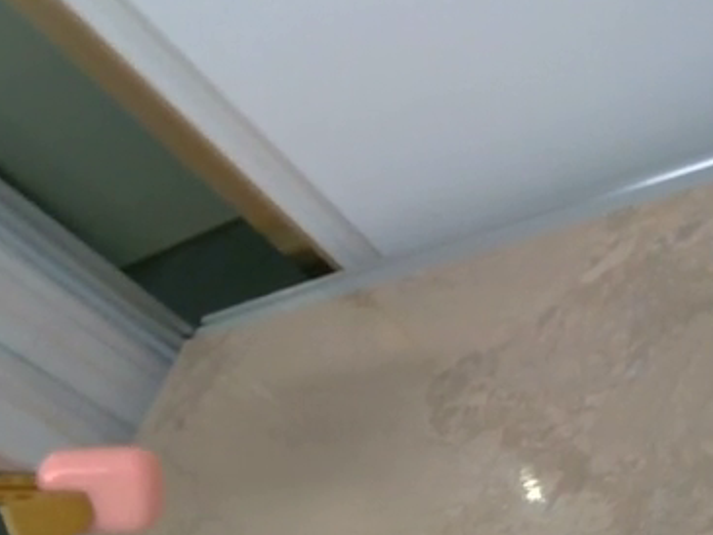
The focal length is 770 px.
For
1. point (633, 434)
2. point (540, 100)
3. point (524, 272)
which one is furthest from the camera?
point (540, 100)

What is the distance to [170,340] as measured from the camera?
1.025 m

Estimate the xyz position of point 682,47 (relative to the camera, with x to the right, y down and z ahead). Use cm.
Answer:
(24.9, -16.8, 57.8)

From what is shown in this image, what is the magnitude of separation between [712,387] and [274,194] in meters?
0.558

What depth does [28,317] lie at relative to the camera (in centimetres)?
92.1

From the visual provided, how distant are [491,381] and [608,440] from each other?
12.1 cm

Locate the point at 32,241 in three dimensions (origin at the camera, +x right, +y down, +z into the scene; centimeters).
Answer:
(-37.5, -2.9, 93.1)

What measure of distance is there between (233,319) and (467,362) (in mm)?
413

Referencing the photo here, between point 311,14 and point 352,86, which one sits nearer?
point 311,14

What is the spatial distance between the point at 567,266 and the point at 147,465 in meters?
0.344

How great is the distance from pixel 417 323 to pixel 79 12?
0.432 metres

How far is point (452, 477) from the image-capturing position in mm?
522

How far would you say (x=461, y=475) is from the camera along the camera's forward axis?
0.516 m

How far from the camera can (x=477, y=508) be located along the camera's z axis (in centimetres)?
48.7

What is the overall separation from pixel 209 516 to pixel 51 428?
0.312 metres

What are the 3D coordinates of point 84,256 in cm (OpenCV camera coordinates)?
(-32.8, -1.1, 97.0)

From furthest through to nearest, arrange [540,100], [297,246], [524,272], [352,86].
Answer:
[297,246] → [352,86] → [540,100] → [524,272]

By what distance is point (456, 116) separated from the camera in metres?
0.706

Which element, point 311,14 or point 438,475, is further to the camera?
point 311,14

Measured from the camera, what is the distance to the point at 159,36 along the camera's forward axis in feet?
2.471

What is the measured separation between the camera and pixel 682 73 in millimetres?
595

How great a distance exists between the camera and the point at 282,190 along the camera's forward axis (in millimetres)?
870

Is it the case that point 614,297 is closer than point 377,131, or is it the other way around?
point 614,297
